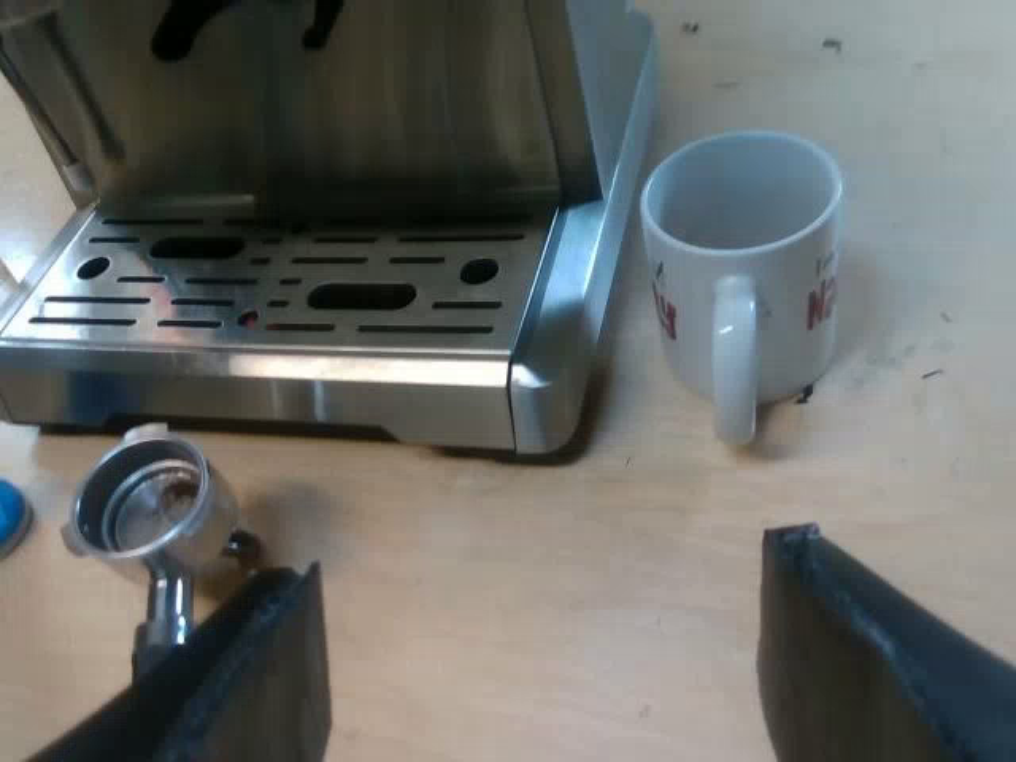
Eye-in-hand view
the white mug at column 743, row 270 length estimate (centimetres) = 13.9
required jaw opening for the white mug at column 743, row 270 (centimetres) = 7.8
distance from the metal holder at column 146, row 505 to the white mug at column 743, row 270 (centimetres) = 26.8
